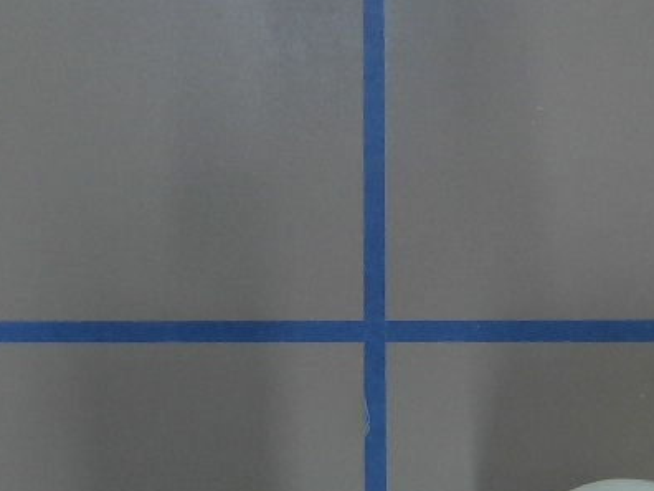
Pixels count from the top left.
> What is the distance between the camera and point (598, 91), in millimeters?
363
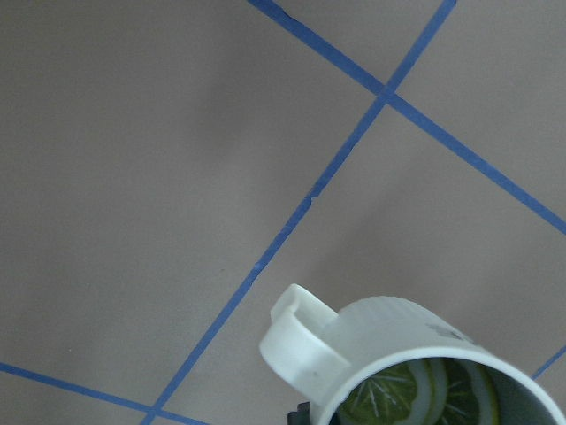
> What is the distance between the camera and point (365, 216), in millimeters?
371
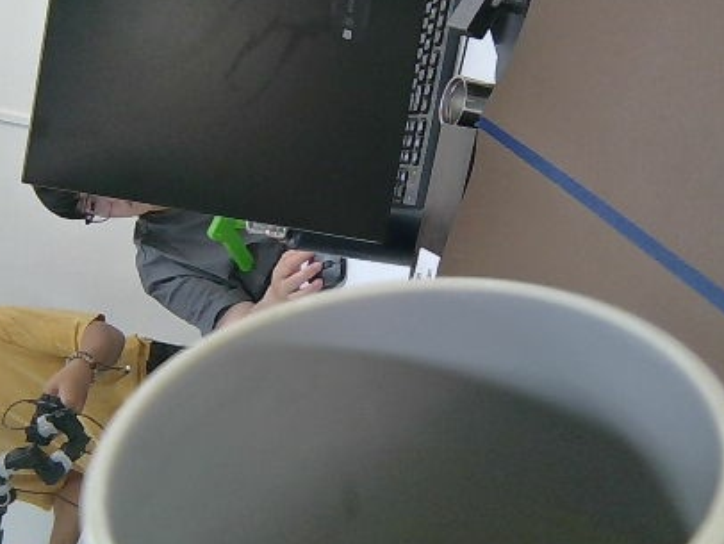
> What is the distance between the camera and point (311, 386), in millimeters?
133
